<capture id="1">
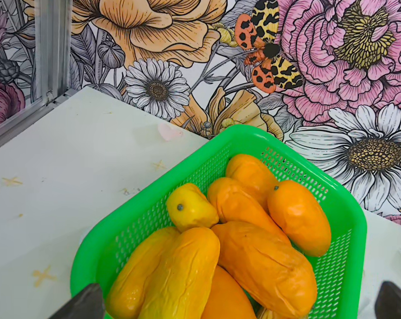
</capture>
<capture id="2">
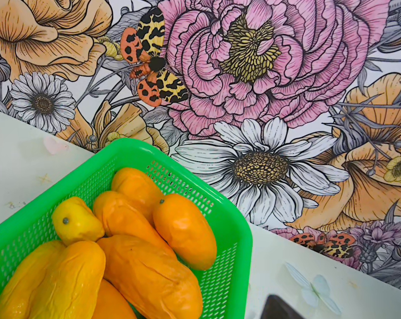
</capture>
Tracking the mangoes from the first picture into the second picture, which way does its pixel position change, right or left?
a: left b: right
a
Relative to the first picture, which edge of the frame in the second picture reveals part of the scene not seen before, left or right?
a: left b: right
b
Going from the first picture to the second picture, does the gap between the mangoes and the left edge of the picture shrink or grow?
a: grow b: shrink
b
